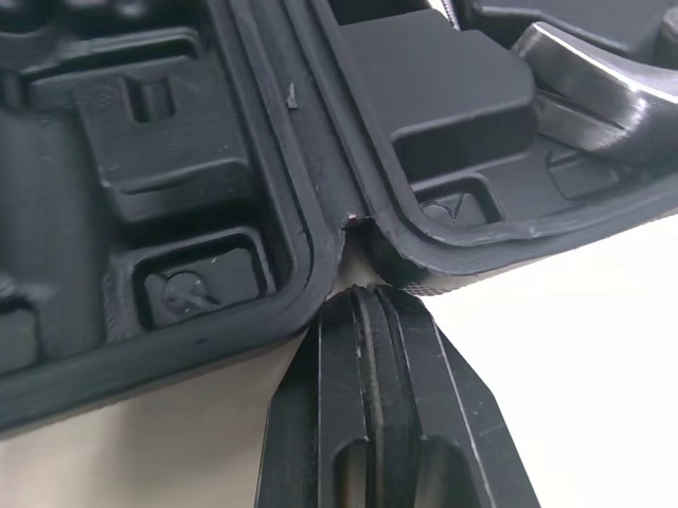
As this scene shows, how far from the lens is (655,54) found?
10.9 cm

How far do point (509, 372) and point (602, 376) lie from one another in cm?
2.4

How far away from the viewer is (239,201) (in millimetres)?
85

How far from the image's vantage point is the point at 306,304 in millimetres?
65

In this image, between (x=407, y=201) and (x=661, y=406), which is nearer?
(x=407, y=201)

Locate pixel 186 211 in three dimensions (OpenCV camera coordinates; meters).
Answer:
(-0.030, -0.009, 0.083)

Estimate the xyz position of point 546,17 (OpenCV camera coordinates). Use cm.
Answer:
(5.3, -6.1, 10.6)

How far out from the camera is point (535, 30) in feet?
0.340

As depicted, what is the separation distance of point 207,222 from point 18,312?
0.127ft

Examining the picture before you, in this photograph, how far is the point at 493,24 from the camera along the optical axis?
0.107 meters

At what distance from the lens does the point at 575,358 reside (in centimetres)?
10.1

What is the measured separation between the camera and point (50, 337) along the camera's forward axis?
0.075 meters

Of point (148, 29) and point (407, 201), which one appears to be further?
point (148, 29)

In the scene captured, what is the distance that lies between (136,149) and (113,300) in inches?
1.19

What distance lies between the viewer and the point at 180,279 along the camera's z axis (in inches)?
3.26

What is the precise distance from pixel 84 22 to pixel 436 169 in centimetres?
9.2

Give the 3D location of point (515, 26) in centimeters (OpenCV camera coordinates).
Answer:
(4.6, -5.9, 10.7)

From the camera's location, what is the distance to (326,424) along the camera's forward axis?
57 mm

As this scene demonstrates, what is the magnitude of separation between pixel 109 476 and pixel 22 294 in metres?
0.040

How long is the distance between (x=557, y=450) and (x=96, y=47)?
0.473 ft
